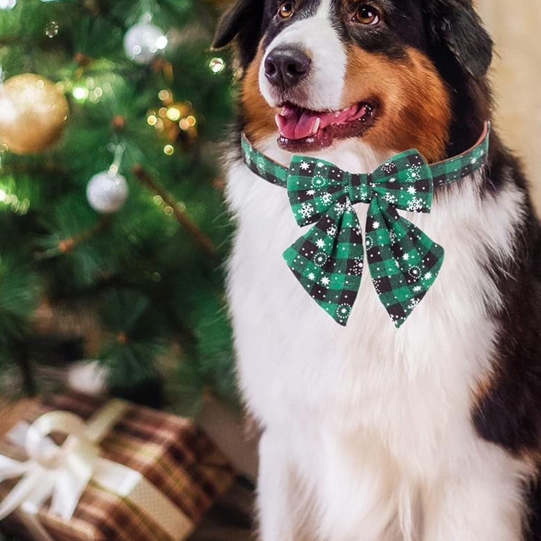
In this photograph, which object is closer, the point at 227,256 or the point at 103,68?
the point at 227,256

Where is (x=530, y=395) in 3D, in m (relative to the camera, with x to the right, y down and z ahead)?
(0.36, 0.17, 1.83)

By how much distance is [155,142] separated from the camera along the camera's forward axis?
2.51 meters

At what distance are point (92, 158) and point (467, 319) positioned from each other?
978 millimetres

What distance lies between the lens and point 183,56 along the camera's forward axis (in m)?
2.59

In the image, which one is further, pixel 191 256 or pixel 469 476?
pixel 191 256

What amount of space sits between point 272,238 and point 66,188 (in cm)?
87

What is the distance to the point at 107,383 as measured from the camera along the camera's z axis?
2707mm

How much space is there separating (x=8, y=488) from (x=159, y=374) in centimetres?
39

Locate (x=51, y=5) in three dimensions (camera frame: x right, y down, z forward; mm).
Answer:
(-414, -500, 2570)

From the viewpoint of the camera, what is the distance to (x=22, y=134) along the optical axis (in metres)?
2.40

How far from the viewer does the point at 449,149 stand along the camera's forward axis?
1.78m

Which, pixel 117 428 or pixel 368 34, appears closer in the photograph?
pixel 368 34

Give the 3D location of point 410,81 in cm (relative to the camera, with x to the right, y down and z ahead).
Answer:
(18, -25, 176)

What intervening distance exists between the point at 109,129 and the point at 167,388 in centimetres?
58

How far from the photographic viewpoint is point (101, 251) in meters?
2.55

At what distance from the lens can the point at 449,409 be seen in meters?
1.79

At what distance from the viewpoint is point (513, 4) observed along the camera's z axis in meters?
2.88

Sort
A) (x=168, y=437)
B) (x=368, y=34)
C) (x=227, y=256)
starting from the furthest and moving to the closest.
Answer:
(x=168, y=437) → (x=227, y=256) → (x=368, y=34)

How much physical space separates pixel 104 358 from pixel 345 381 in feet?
3.13

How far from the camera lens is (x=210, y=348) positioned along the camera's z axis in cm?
256

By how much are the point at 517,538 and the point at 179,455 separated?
80cm

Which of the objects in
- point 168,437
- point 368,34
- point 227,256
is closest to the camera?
point 368,34
